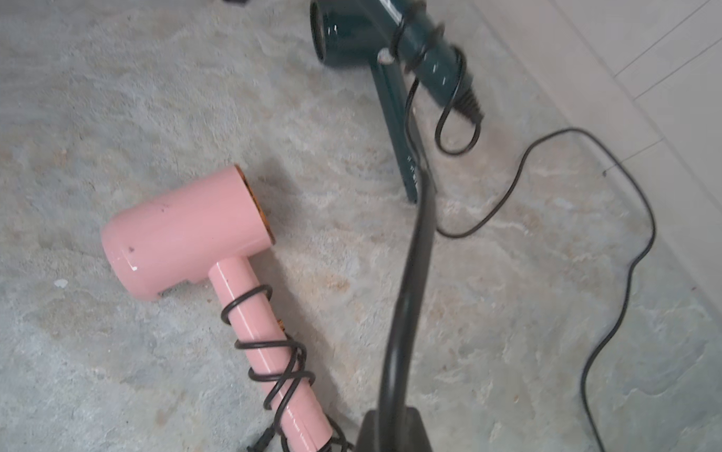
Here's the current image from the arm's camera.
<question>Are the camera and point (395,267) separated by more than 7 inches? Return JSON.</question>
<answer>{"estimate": true}</answer>
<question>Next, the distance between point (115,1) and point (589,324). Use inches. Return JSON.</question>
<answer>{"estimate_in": 25.3}</answer>
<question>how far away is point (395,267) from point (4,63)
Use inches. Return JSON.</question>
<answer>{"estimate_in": 16.6}</answer>
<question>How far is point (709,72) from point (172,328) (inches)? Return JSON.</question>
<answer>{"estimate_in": 23.6}</answer>
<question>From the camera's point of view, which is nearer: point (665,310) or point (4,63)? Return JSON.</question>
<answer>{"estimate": "point (4,63)"}</answer>
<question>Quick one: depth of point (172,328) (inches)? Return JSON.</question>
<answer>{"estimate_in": 13.1}</answer>
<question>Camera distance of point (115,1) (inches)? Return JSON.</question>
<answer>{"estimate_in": 16.0}</answer>
